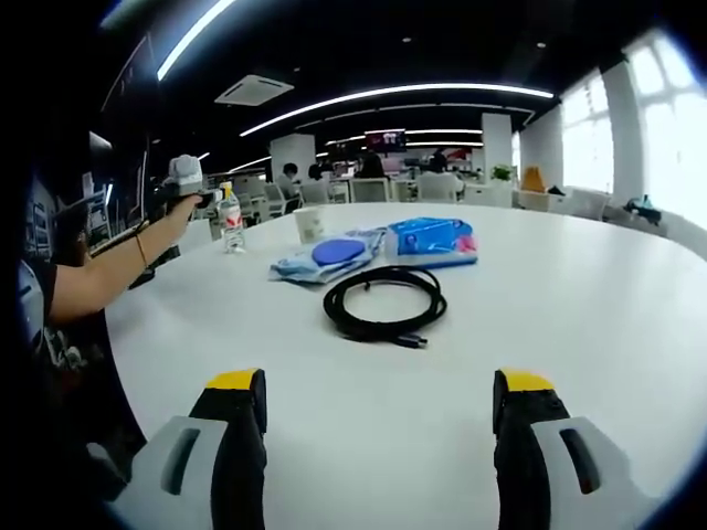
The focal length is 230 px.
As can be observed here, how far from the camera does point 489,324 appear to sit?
0.209 metres

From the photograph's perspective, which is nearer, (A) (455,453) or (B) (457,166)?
(A) (455,453)

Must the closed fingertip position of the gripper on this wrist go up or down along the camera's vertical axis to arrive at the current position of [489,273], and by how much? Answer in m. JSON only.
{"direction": "up", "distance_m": 0.049}

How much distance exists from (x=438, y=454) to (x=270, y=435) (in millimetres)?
106

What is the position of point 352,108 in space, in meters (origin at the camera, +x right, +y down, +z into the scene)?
(-0.407, -3.331, 4.006)

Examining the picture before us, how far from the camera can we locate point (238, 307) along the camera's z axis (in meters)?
0.273

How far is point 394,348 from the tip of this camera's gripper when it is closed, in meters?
0.069

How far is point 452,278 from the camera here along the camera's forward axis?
12.13 inches

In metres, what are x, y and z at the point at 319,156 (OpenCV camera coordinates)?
(-1.224, -2.625, 4.880)

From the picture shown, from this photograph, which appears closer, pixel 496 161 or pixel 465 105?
pixel 465 105

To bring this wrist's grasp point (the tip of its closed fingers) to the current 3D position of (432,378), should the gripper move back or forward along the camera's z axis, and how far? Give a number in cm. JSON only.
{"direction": "forward", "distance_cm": 3.1}

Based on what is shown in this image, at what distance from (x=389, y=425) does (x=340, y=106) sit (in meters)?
5.174

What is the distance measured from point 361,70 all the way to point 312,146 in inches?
96.17

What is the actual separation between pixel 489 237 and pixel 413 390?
1.415ft

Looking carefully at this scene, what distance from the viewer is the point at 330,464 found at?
3.86 inches

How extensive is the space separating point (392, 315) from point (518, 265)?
24.2 cm

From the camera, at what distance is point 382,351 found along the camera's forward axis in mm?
192

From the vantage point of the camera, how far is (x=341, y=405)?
0.141 metres

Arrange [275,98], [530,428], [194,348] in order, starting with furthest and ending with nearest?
1. [275,98]
2. [194,348]
3. [530,428]

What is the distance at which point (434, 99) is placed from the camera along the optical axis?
3661mm

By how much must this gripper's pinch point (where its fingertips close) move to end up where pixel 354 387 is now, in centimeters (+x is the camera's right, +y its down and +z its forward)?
(-2.5, 3.2, 3.0)

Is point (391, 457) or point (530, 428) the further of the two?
point (391, 457)

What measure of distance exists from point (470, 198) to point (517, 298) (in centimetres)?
304.0

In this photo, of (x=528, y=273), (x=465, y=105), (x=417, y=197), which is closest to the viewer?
(x=528, y=273)

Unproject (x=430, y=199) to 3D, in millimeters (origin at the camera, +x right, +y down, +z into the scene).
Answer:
(691, -837, 2654)

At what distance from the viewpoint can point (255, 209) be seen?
3.983m

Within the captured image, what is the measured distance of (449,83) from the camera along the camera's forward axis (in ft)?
9.322
